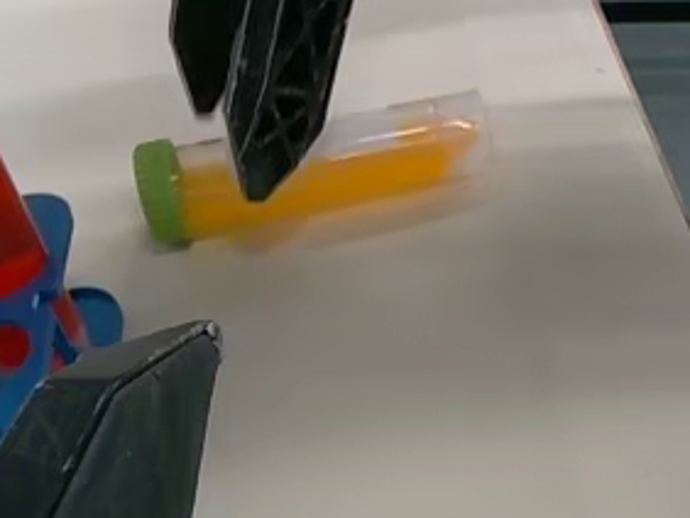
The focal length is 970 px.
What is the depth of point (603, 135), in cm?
36.0
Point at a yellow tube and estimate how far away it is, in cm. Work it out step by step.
Position in the image: (356, 172)
Edge pixels: (139, 203), (477, 149)
Span in pixels = sqrt((477 - 139)^2 + (203 - 149)^2) = 342 px
Real span ≈ 11.7 cm
Depth = focal length * real span / span in pixels = 970 * 11.7 / 342 = 33.2 cm
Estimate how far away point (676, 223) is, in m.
0.32
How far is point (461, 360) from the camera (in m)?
0.28
